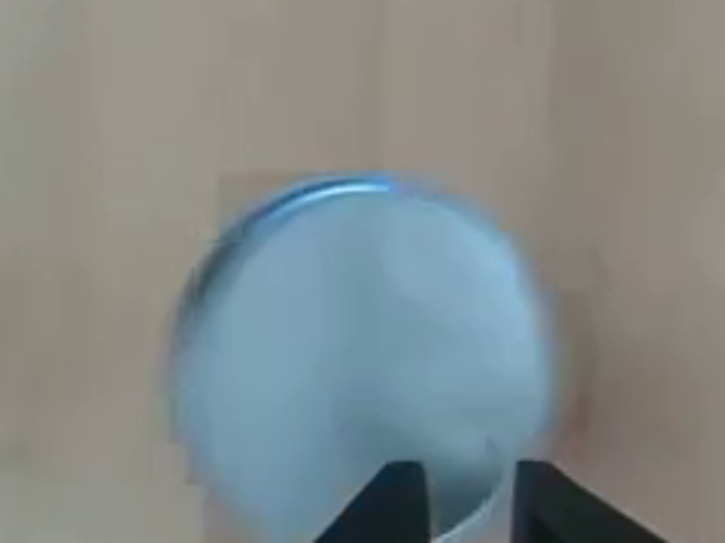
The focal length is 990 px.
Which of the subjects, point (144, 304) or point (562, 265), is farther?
point (144, 304)

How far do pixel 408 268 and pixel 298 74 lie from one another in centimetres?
13.7

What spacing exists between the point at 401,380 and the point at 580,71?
0.13 m

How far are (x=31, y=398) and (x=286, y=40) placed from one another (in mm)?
130

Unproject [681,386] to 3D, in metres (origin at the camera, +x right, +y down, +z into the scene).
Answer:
(0.079, 0.029, 0.241)

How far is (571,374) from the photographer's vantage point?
24.9 cm

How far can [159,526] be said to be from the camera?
0.913 ft

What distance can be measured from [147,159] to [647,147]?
0.466ft

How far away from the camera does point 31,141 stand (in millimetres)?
307

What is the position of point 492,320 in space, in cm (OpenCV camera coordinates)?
(2.1, 0.8, 15.6)

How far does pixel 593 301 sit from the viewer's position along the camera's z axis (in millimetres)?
250

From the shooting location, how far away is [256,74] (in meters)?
0.29

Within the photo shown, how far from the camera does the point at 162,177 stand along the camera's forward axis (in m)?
0.29

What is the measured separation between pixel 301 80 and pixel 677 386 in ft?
0.43

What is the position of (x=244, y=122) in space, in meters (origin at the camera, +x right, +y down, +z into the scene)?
(-0.033, -0.042, 0.286)

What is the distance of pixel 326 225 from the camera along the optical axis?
0.17 metres

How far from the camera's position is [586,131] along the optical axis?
256 mm

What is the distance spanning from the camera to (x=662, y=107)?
25.1 centimetres

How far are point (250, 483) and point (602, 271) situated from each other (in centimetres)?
12.5
